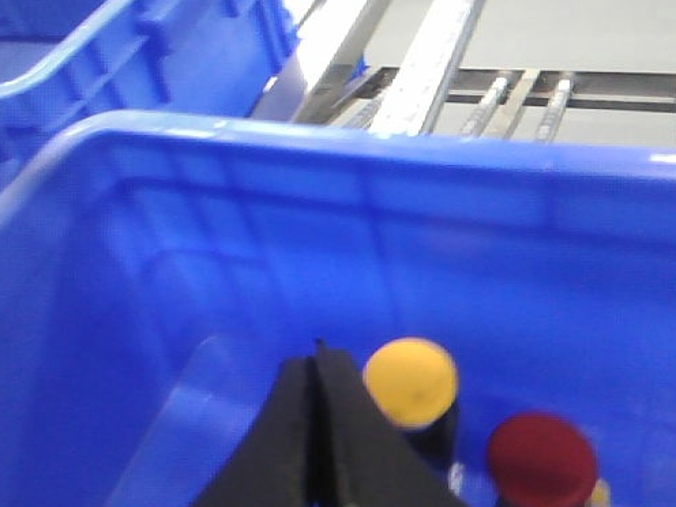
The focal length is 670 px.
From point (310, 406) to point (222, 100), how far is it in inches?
17.58

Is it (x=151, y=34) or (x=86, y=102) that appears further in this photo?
(x=151, y=34)

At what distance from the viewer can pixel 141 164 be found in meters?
0.306

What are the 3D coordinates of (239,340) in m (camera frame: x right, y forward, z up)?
(-0.059, 0.400, -0.051)

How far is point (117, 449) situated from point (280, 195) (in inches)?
6.63

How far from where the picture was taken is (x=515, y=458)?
10.02 inches

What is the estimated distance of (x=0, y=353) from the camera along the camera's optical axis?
0.892 feet

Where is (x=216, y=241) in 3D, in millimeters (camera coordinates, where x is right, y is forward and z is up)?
(-61, 333, 6)

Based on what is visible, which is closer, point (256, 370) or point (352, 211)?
point (352, 211)

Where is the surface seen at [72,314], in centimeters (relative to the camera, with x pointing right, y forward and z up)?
(-12.2, 30.7, -2.8)

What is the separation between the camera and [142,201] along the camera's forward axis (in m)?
0.325

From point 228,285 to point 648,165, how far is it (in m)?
0.215

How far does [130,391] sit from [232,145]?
0.157 m

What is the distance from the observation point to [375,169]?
255 millimetres

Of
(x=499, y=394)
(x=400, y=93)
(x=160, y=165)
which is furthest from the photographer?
(x=400, y=93)

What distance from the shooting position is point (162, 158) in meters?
0.297

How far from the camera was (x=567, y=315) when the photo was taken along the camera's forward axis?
28.3cm

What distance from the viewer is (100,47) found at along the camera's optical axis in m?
0.378

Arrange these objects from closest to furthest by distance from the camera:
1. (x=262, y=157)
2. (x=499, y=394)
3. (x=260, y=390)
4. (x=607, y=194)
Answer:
1. (x=607, y=194)
2. (x=262, y=157)
3. (x=499, y=394)
4. (x=260, y=390)

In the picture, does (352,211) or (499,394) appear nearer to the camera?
(352,211)

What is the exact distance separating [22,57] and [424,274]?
61.7 centimetres

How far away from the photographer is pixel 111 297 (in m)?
0.329

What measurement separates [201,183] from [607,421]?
0.724ft
